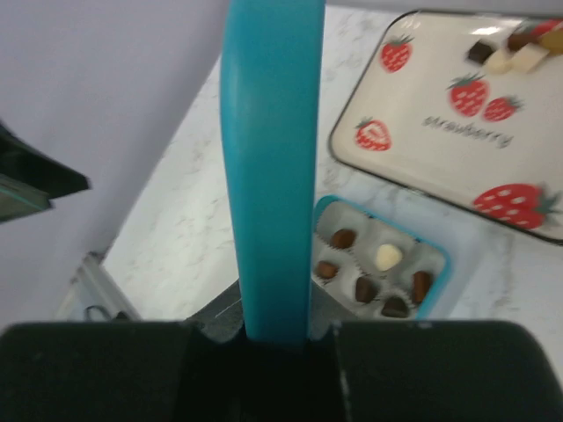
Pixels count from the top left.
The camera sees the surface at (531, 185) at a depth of 0.395 m.
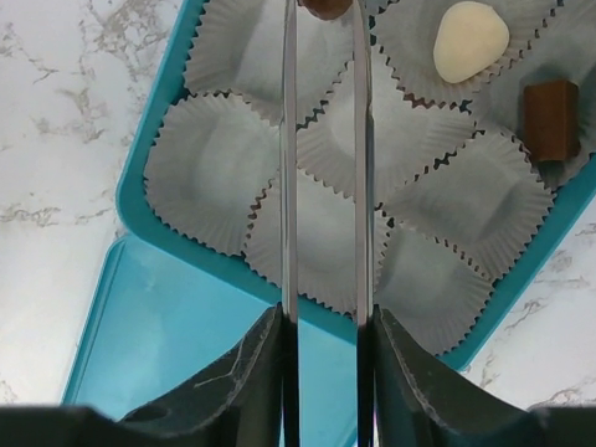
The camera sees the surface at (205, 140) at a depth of 0.264 m.
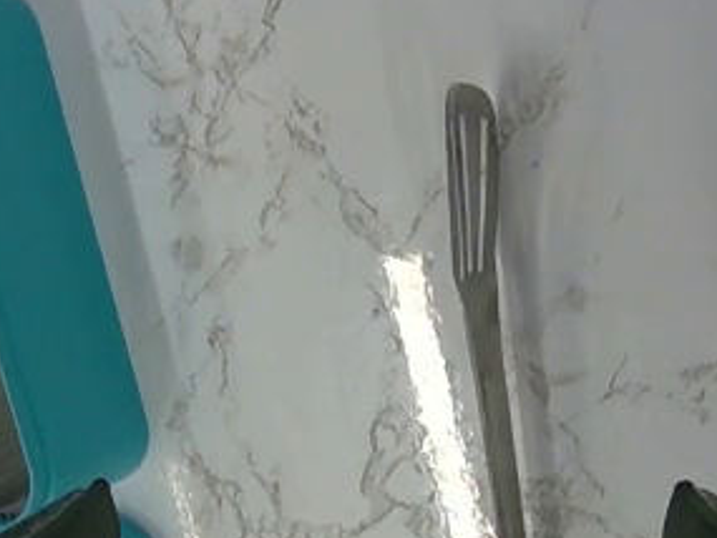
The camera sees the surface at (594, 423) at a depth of 0.296 m.
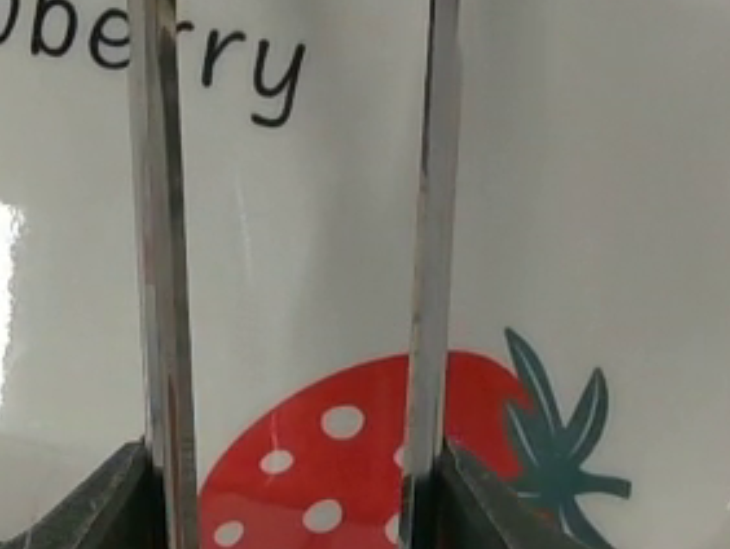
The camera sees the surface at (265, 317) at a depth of 0.198 m.
